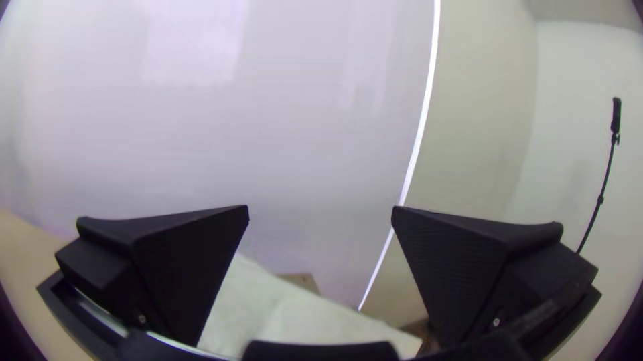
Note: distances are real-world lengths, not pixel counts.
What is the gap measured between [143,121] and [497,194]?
1437mm

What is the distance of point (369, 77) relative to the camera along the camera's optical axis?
1.721 feet

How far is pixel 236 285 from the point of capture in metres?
0.20

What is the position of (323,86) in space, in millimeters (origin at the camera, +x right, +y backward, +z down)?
(2, -495, -148)

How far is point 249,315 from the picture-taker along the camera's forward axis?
0.537ft

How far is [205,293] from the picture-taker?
65 millimetres

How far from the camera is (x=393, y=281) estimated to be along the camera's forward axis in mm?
802

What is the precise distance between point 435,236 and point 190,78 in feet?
1.59

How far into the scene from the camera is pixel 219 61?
1.335ft

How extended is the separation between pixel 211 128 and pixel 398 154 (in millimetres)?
479

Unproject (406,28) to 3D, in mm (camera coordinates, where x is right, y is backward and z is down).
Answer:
(224, -516, -332)

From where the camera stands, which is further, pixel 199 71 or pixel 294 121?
pixel 294 121

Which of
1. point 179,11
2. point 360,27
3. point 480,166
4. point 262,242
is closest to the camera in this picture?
point 179,11

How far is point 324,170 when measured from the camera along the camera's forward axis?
0.55 meters

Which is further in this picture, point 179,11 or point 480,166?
point 480,166

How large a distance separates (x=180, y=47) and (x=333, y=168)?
449 mm

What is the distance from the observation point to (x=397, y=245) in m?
0.72

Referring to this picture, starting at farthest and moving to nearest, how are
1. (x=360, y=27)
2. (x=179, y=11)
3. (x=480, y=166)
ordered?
1. (x=480, y=166)
2. (x=360, y=27)
3. (x=179, y=11)

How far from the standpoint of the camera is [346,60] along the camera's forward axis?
49.5 cm

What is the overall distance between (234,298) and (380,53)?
56.1cm

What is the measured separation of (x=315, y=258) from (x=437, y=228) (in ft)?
2.04

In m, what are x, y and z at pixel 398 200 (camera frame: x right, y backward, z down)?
(0.233, -0.664, 0.145)

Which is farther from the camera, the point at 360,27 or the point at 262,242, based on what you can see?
the point at 262,242
